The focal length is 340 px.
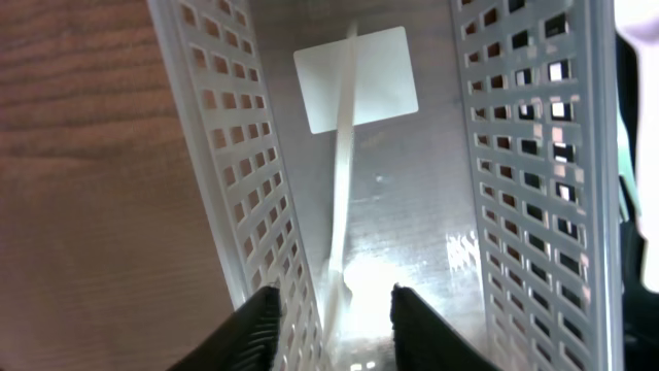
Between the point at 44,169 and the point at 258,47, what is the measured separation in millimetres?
147

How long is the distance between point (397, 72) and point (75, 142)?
0.617 ft

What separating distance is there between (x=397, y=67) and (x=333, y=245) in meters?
0.107

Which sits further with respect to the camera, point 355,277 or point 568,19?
point 355,277

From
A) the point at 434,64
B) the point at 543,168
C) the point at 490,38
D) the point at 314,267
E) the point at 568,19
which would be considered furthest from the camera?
the point at 314,267

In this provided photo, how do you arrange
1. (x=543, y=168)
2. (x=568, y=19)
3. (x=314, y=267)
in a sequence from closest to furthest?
(x=568, y=19) → (x=543, y=168) → (x=314, y=267)

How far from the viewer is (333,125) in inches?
7.33

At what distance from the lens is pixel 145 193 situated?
19.8 centimetres

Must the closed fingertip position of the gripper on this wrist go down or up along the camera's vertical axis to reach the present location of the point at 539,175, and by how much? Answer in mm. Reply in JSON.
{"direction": "up", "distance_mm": 38}

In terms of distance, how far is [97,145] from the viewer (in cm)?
19.2

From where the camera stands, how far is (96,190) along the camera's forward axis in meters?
0.198

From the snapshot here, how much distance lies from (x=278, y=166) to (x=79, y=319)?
0.563 ft

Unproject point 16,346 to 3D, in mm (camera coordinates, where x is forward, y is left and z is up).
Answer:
(222, 211, -107)

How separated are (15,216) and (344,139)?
20.6cm

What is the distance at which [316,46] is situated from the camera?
0.583 ft

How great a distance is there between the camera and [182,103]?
0.337 feet

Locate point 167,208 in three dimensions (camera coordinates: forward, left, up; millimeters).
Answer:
(200, 99, -13)

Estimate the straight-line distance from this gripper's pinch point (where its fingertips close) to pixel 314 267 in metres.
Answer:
0.110

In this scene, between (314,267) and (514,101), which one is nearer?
(514,101)

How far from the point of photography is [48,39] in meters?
0.180

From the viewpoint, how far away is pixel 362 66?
17.9 cm

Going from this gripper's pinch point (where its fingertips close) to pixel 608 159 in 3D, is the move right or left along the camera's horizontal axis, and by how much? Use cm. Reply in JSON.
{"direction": "right", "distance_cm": 8.4}

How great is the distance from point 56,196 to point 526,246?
25.9 centimetres

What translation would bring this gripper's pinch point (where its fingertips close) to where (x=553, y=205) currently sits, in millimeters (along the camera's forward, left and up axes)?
(28, -83, 27)

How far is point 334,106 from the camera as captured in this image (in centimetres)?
18.4

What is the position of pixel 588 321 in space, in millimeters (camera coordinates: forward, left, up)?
(116, -90, -47)
